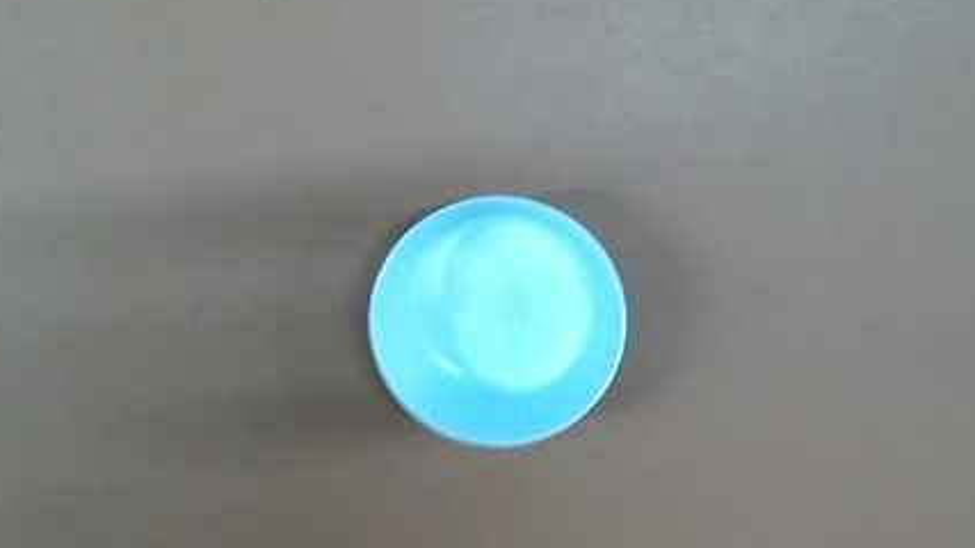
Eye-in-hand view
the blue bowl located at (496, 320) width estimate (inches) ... 4.9
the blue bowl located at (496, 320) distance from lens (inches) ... 18.1
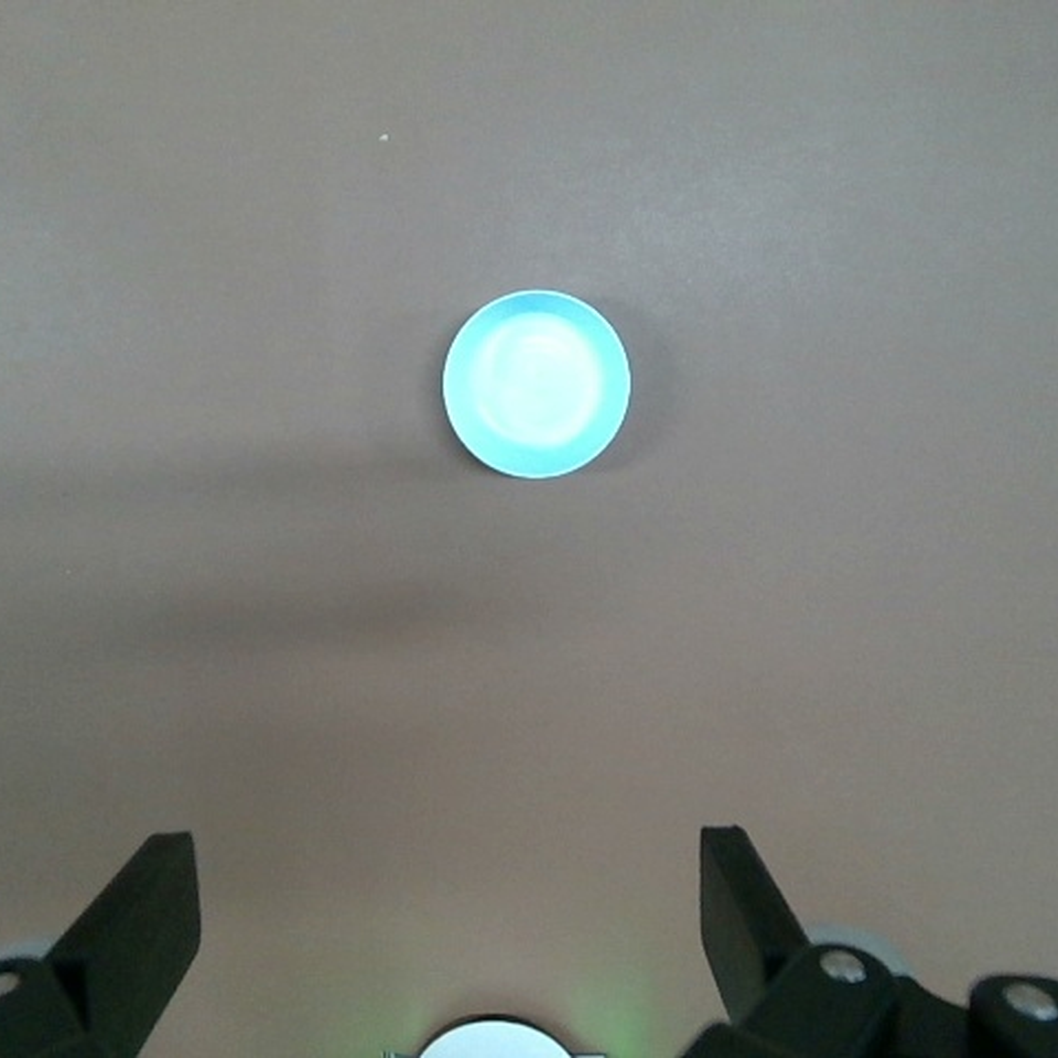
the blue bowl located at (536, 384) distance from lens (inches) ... 23.2
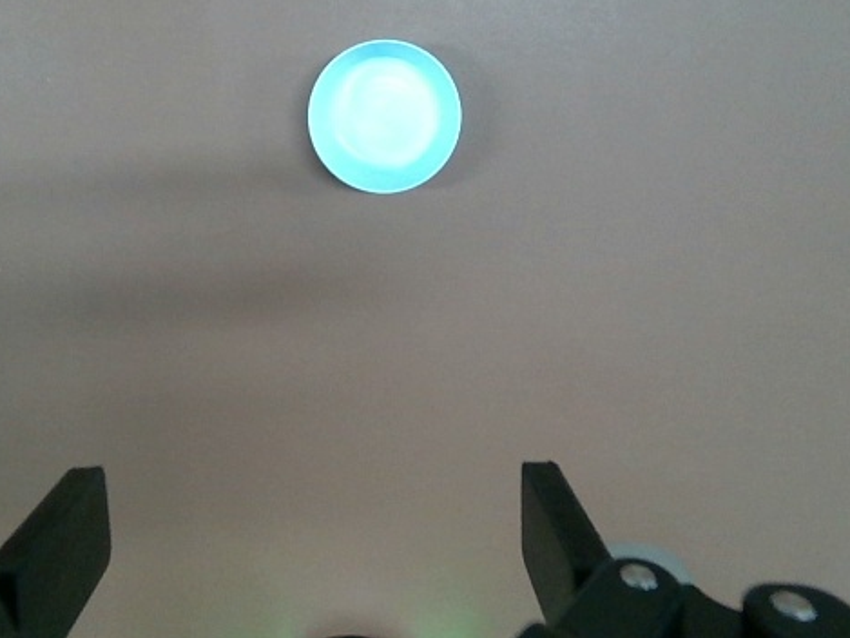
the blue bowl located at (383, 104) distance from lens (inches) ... 23.2
